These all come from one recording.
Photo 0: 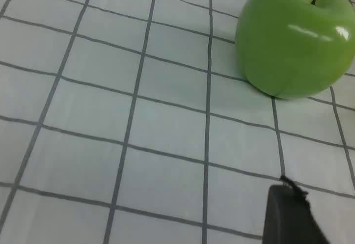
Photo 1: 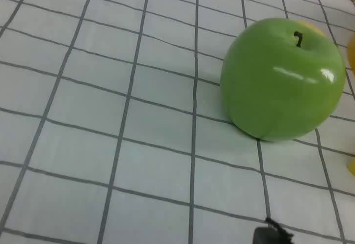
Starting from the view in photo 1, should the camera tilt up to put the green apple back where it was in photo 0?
no
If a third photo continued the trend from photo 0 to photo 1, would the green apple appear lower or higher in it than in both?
lower
